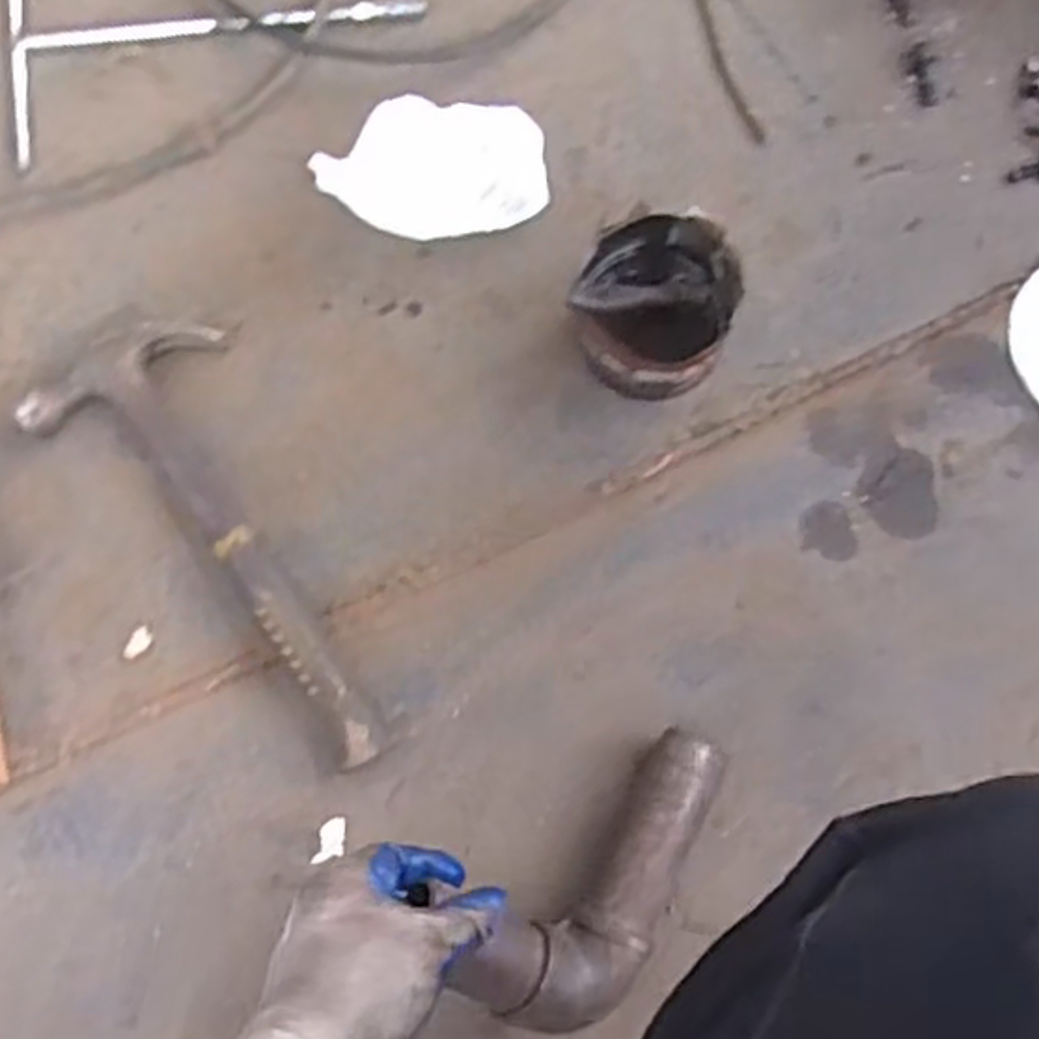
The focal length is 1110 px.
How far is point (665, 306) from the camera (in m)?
0.675
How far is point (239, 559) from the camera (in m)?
0.685
